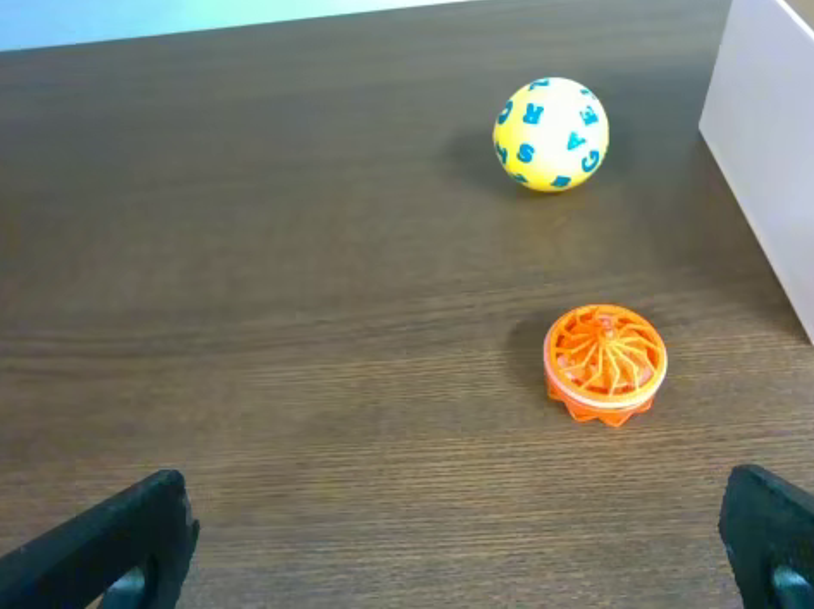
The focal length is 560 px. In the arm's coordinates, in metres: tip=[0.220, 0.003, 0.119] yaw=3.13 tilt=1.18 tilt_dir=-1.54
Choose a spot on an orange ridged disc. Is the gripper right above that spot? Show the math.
Orange ridged disc: pixel (603, 358)
Going straight down, the gripper lands: below the image
Gap right in the image ≈ 0.051 m
Gap up in the image ≈ 0.100 m
Image right, in the arm's axes = (cos(yaw), sin(yaw)) = (cos(3.13), sin(3.13)) = (-1.000, 0.012)
Image up, in the arm's axes = (-sin(yaw), cos(yaw)) = (-0.012, -1.000)
Move = gap right * image right + gap up * image up = 0.051 * (-1.000, 0.012) + 0.100 * (-0.012, -1.000) = (-0.052, -0.099) m
New position = tip + move = (0.220, 0.003) + (-0.052, -0.099) = (0.168, -0.096) m
Distance to move = sqrt((-0.052)^2 + (-0.099)^2) = 0.112 m
Lined up (within 0.02 m)? 0.112 >= 0.02, so no
